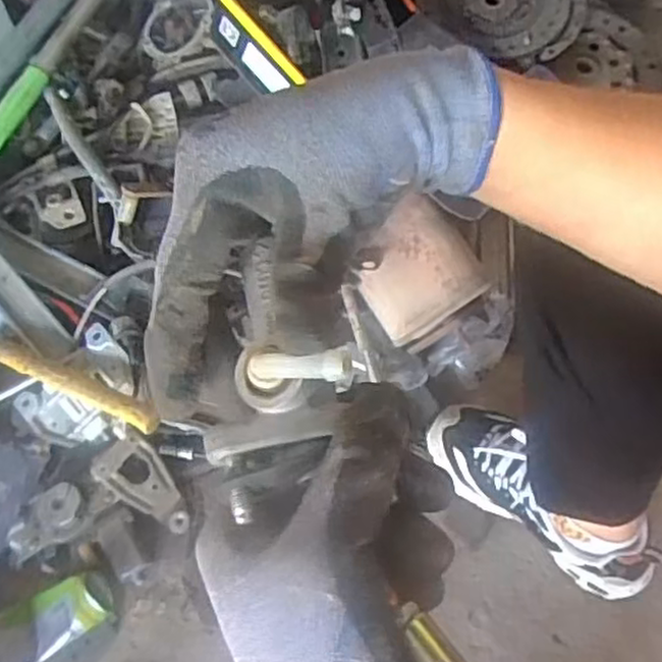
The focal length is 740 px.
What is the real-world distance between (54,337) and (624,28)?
88.3 centimetres

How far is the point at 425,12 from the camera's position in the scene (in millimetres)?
986

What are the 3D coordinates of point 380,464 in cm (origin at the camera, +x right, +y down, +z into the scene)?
(1.6, 4.3, 23.4)

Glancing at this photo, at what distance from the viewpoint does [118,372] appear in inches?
32.30

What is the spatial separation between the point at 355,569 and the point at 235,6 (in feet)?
2.656

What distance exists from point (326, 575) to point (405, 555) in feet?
0.181

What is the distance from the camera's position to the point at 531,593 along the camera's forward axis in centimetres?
76.7

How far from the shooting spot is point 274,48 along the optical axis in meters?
0.898

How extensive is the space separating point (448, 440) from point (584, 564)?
0.182 metres

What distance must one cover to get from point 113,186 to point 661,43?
2.709 feet

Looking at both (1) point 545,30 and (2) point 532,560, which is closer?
(2) point 532,560

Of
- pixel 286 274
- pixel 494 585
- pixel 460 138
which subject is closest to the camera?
pixel 286 274

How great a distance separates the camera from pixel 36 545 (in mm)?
809

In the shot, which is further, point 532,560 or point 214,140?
point 532,560

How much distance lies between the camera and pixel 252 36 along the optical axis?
35.38 inches

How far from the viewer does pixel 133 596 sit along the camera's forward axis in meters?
0.790

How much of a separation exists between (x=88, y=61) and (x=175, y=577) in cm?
71.2

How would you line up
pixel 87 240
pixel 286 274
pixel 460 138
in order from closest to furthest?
1. pixel 286 274
2. pixel 460 138
3. pixel 87 240

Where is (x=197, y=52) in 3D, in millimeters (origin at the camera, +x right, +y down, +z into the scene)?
(-173, -361, 986)

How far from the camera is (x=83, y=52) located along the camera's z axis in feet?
3.461

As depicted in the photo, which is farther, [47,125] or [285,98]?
[47,125]

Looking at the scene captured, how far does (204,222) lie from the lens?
0.257 m

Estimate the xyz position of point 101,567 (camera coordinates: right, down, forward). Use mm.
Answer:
(-249, 257, 800)
